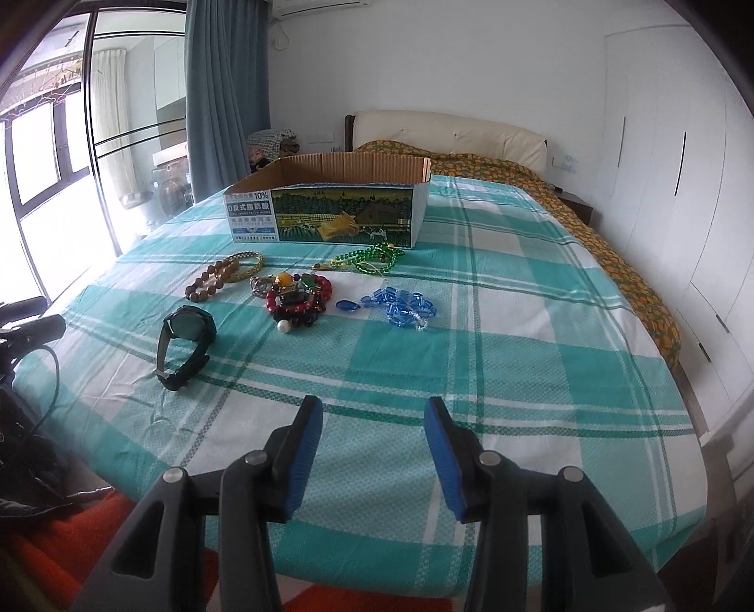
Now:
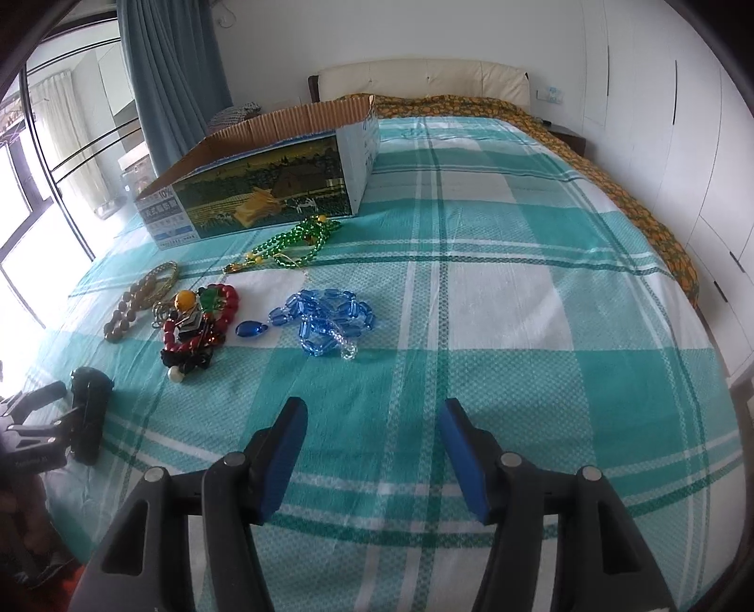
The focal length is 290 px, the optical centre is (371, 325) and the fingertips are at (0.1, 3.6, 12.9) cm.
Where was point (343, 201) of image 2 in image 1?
[406, 236]
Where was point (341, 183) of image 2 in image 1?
[408, 223]
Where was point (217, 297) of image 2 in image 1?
[314, 283]
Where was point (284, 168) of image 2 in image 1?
[371, 203]
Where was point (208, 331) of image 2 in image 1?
[315, 301]
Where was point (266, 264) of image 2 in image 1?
[349, 269]
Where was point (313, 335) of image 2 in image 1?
[397, 314]
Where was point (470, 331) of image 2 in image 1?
[492, 325]
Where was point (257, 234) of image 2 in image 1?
[334, 247]
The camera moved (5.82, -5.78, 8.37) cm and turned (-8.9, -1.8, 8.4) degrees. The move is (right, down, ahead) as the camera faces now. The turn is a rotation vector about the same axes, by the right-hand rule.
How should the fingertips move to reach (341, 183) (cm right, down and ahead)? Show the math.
In image 1: (408, 223)
Lens distortion: too large to triangulate
Depth by eye ~ 22.7 cm
Right of the camera ~ -2.6 cm
Down from the camera ~ -12.2 cm
Offset = (right, down, depth) - fingertips = (-2.6, -12.2, 22.7) - (0.1, 3.6, 12.9) = (-2.7, -15.8, 9.8) cm
Between the fingers? no
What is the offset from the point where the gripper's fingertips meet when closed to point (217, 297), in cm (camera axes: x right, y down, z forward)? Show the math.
In image 1: (314, 283)
Lens distortion: too large to triangulate
Depth by eye ~ 19.2 cm
Right of the camera ~ -11.3 cm
Down from the camera ~ -2.1 cm
Offset = (right, down, depth) - fingertips = (-11.3, -2.1, 19.2) - (0.1, 3.6, 12.9) = (-11.4, -5.7, 6.3) cm
Between the fingers? no
